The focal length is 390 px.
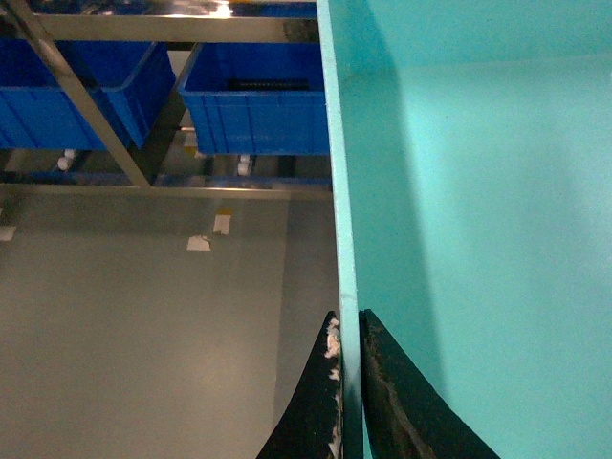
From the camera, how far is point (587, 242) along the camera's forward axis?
0.617 ft

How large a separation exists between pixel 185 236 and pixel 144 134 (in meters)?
0.330

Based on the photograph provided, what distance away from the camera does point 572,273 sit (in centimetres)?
18.4

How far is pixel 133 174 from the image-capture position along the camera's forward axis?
0.852m

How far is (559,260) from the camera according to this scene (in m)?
0.186

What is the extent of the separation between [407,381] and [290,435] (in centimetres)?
2.5

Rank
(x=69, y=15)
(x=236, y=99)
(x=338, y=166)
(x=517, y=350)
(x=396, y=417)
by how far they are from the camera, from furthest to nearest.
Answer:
(x=236, y=99), (x=69, y=15), (x=517, y=350), (x=338, y=166), (x=396, y=417)

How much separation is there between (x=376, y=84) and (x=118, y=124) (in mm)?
722

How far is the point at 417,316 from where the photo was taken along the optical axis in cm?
17.6

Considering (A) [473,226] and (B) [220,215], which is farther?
(B) [220,215]

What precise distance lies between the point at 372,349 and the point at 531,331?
12.8 centimetres

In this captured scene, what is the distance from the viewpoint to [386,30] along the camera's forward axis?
0.675ft

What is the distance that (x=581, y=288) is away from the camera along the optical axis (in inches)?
7.12

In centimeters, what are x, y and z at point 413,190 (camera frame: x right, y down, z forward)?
(5.1, -2.5, 20.2)

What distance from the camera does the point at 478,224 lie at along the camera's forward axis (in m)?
0.195

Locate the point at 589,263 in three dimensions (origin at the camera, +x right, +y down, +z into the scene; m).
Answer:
(0.132, 0.012, 0.184)

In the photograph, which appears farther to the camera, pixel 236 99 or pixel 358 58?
pixel 236 99

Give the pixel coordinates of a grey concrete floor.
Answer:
(142, 325)
